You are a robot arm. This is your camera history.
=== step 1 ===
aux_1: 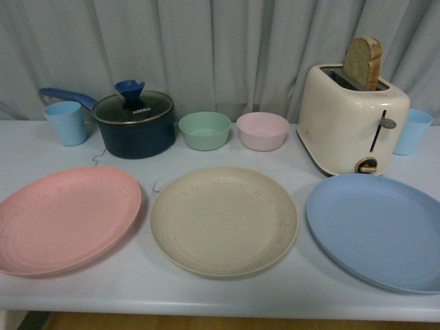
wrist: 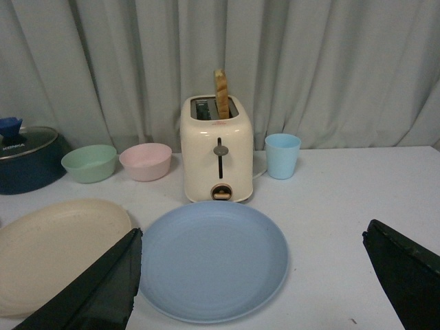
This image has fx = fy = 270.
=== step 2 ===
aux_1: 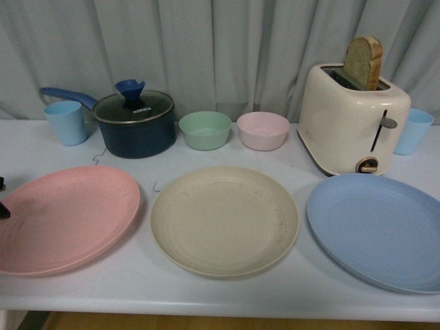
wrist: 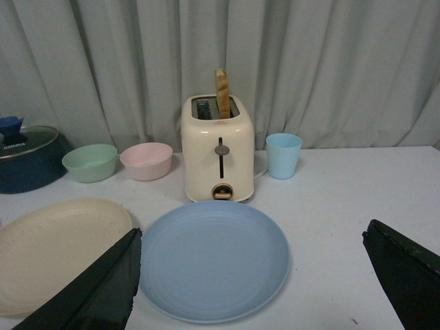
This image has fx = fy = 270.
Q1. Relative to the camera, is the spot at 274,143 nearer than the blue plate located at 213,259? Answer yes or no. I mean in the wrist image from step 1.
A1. no

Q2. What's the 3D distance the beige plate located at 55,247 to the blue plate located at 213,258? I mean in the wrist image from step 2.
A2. approx. 0.257 m

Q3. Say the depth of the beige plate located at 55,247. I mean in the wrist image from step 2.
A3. approx. 0.438 m

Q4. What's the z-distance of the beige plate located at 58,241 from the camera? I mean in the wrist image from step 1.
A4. approx. 0.451 m

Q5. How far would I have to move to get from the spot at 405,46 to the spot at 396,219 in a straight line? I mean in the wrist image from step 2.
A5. approx. 0.377 m

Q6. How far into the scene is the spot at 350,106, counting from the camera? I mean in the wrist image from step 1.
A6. approx. 0.659 m

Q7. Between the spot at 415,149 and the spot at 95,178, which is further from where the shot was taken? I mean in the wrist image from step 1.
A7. the spot at 415,149

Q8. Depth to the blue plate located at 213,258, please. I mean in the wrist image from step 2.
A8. approx. 0.415 m

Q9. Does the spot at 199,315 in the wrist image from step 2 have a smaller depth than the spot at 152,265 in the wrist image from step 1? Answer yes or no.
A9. yes

